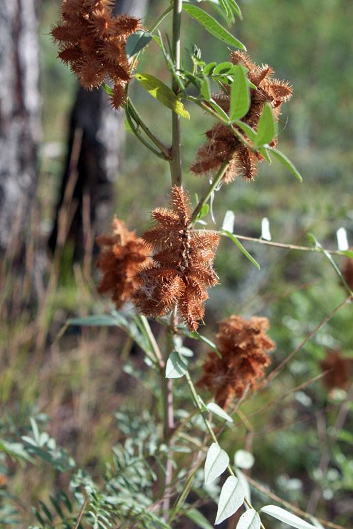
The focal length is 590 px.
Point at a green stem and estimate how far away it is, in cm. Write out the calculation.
Location: (210, 429)
Opposite edges: (186, 372), (262, 528)
Apparent size = sqrt((262 - 186)^2 + (528 - 372)^2) = 174 px
Physical size ≈ 6.5 cm
Depth = focal length * physical size / apparent size = 590 * 6.5 / 174 = 22.0 cm
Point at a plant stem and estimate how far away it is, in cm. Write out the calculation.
Location: (210, 190)
Opposite edges: (190, 223), (229, 159)
Apparent size = sqrt((229 - 190)^2 + (223 - 159)^2) = 75 px
Physical size ≈ 2.8 cm
Depth = focal length * physical size / apparent size = 590 * 2.8 / 75 = 22.0 cm
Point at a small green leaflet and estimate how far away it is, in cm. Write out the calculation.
Location: (212, 26)
Opposite edges: (183, 5), (245, 50)
Apparent size = sqrt((245 - 183)^2 + (50 - 5)^2) = 77 px
Physical size ≈ 2.9 cm
Depth = focal length * physical size / apparent size = 590 * 2.9 / 77 = 22.2 cm
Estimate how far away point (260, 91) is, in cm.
21.1
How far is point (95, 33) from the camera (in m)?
0.202
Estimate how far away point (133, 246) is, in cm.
25.8
